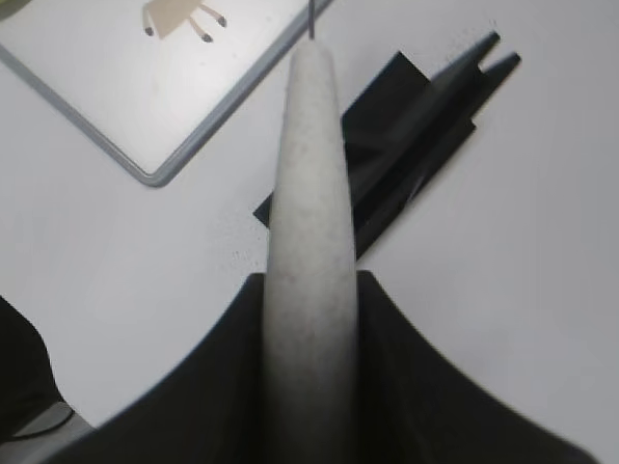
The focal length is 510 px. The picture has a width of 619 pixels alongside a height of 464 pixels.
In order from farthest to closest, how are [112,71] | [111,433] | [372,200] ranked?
[112,71]
[372,200]
[111,433]

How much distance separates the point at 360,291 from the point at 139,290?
0.952ft

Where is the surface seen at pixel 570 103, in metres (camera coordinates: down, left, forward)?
(-0.094, -0.190, 0.367)

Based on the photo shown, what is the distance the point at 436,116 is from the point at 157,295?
0.758ft

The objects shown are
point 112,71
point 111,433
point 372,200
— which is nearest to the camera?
point 111,433

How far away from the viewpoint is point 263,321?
0.319ft

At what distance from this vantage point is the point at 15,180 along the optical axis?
1.154ft

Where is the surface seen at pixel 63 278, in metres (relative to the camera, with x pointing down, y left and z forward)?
(0.032, 0.170, 0.360)

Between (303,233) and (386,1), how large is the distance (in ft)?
1.000

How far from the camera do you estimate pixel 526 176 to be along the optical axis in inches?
14.61

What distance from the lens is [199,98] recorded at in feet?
1.142

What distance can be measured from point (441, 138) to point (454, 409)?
191 mm

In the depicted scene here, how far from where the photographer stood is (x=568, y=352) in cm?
38.5

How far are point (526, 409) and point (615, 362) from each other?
0.251 ft

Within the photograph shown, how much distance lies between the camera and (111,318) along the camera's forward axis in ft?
1.197

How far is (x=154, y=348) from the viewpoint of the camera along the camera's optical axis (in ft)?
1.209

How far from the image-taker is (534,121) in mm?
367

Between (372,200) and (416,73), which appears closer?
(372,200)

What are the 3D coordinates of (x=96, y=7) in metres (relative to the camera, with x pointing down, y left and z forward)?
(-0.150, 0.143, 0.339)

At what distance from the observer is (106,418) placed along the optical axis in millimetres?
372

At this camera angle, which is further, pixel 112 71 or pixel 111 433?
pixel 112 71

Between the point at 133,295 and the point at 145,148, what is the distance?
0.103 m
